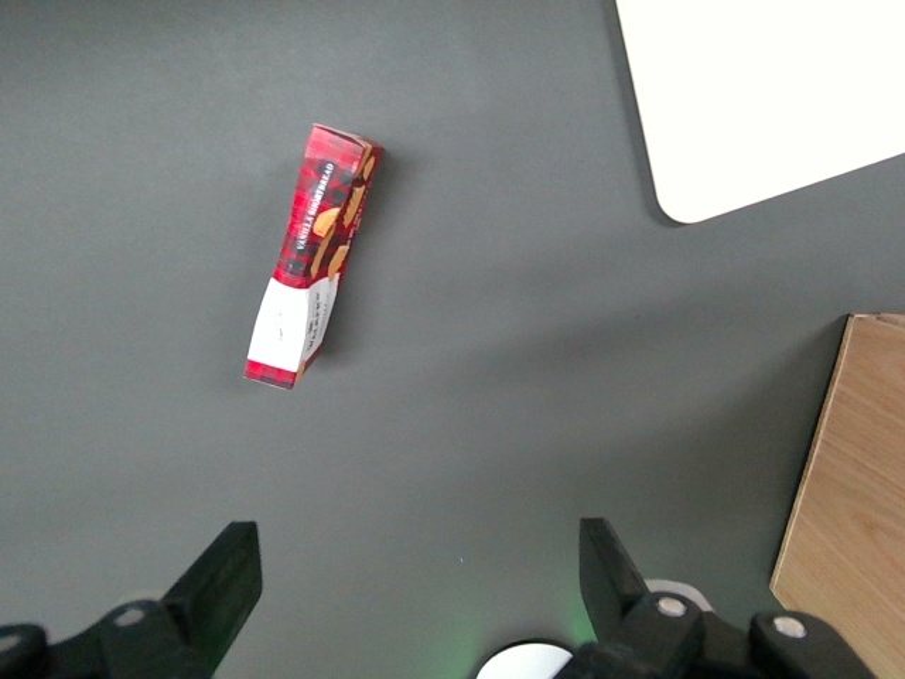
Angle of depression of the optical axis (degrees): 74°
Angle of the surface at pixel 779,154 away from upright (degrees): 89°
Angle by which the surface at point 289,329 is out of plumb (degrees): 85°
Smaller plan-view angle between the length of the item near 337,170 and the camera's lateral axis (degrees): 70°
